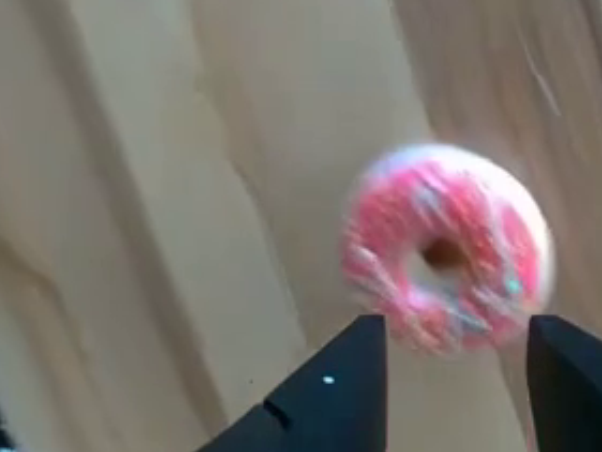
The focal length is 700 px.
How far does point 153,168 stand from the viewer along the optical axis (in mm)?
211

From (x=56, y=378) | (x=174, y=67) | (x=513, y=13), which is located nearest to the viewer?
(x=513, y=13)

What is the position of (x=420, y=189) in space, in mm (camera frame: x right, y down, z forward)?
(27, -8, 151)

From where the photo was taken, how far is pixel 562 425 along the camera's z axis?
84 millimetres

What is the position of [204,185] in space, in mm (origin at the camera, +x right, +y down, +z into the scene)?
(-26, -12, 204)

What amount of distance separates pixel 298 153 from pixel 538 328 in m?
0.104

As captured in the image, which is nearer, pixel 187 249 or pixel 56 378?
pixel 187 249

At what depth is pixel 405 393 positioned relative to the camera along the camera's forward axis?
19.1cm

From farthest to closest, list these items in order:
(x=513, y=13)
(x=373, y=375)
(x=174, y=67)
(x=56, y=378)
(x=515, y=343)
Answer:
1. (x=56, y=378)
2. (x=174, y=67)
3. (x=515, y=343)
4. (x=513, y=13)
5. (x=373, y=375)

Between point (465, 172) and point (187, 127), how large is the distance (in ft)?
0.283

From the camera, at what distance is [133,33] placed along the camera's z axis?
20.1 centimetres

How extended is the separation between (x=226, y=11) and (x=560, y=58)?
0.087m

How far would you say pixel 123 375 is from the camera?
241mm

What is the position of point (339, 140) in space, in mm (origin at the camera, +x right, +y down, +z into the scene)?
(11, -22, 180)

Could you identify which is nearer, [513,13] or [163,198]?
[513,13]

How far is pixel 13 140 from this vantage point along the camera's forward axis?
0.234m

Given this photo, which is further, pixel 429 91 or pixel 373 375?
pixel 429 91

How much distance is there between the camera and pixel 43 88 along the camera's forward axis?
0.222 m

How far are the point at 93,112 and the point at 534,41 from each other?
13.1cm

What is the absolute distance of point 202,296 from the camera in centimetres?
21.6

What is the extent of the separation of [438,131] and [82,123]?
0.111 m

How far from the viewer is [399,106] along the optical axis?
17.0 centimetres
